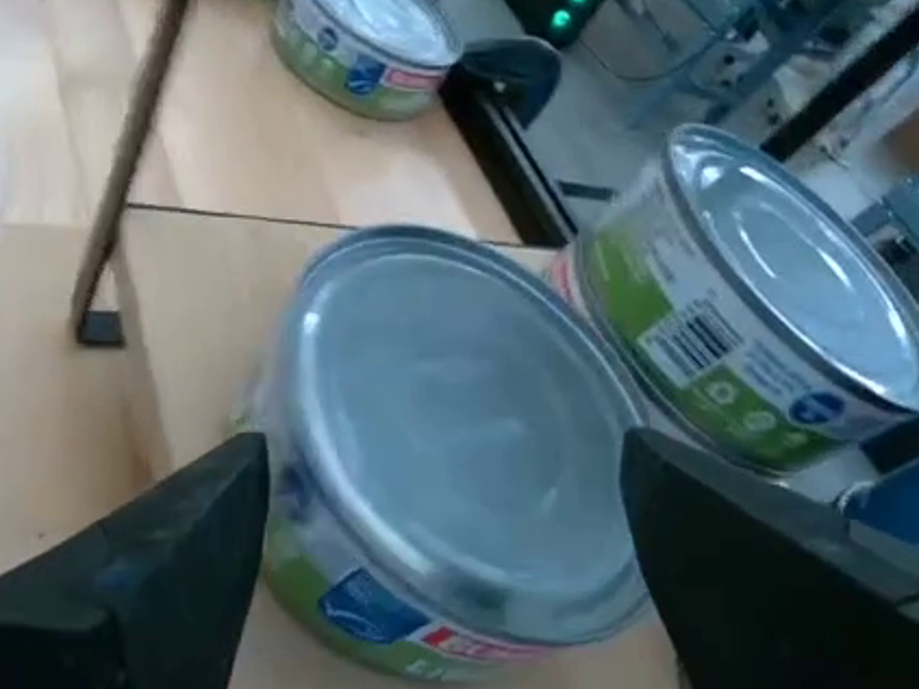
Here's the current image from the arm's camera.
### The silver-lid tins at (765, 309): offset from the fingertips, in the hand frame?
[A] left: 6.9 centimeters, then up: 1.5 centimeters, then forward: 4.0 centimeters [B] right: 6.9 centimeters, then up: 1.5 centimeters, then forward: 4.0 centimeters
B

### What forward distance along the gripper's axis separates the fingertips from the silver-lid tin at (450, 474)?
0.9 centimeters

### left/right distance from the fingertips to the silver-lid tin
Right: 0.3 centimeters

